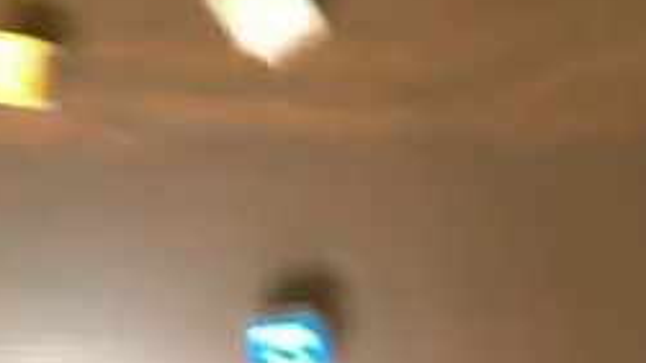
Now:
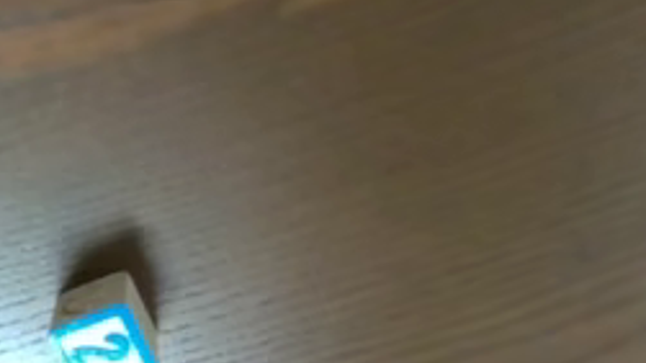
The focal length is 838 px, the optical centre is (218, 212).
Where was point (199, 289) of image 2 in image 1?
[371, 337]
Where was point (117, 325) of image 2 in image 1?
[305, 334]
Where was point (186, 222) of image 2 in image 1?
[376, 279]
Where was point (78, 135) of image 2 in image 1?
[312, 188]
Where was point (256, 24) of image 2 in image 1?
[470, 139]
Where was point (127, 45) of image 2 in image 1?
[368, 130]
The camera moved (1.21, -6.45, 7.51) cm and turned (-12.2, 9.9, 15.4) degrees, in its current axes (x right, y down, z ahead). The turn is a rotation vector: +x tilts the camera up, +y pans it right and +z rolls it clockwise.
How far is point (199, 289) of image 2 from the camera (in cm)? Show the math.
Match in image 1: (371, 337)
Lens distortion: small
Corrected for the turn = (371, 337) rotated by (12.2, -9.9, -15.4) degrees = (229, 134)
Parallax in y = 134 - 289 = -155 px
Pixels from centre = 134 - 212 = -78 px
Depth = (focal length × move down - pixels from centre × move ahead) / parallax = (838 × (-6.45) - (-78) × 7.51) / (-155) = (-5405.1 - (-585.78)) / (-155) = -4819.32 / (-155) = 31.1 cm
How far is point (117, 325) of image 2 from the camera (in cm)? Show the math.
Match in image 1: (305, 334)
Lens distortion: small
Corrected for the turn = (305, 334) rotated by (12.2, -9.9, -15.4) degrees = (166, 148)
Parallax in y = 148 - 325 = -177 px
Pixels from centre = 148 - 212 = -64 px
Depth = (focal length × move down - pixels from centre × move ahead) / parallax = (838 × (-6.45) - (-64) × 7.51) / (-177) = (-5405.1 - (-480.64)) / (-177) = -4924.46 / (-177) = 27.8 cm
